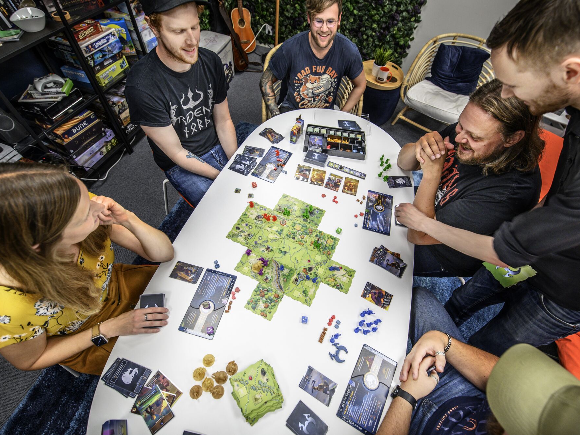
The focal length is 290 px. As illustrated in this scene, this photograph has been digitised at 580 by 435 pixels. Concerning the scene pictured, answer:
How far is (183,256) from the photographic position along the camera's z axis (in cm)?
134

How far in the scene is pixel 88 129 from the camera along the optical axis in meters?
2.59

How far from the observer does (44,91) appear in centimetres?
226

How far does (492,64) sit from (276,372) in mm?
1261

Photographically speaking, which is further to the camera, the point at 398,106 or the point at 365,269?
the point at 398,106

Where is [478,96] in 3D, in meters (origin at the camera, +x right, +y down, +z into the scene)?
(0.85, -0.54, 1.27)

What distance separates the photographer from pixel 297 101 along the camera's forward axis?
2.41 metres

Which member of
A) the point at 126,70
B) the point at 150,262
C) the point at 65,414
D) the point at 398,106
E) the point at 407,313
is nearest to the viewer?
the point at 407,313

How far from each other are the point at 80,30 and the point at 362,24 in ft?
9.64

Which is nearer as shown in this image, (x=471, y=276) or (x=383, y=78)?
(x=471, y=276)

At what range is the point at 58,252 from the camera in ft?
3.38

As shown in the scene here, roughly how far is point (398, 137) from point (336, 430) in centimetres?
315

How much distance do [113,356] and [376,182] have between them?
1507 millimetres

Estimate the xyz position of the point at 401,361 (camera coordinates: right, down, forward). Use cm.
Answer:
(44, 56, 111)

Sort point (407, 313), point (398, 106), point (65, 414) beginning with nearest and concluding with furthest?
point (407, 313), point (65, 414), point (398, 106)

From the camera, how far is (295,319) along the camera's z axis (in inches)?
46.7

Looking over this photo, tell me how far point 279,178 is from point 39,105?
1996 mm

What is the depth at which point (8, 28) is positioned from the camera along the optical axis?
1985mm

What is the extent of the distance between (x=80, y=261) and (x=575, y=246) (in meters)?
1.85

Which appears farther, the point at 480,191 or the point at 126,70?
the point at 126,70

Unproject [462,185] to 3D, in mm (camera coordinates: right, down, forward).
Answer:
(863, -159, 1419)

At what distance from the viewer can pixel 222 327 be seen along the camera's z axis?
3.77 ft

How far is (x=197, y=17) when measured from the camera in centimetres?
162
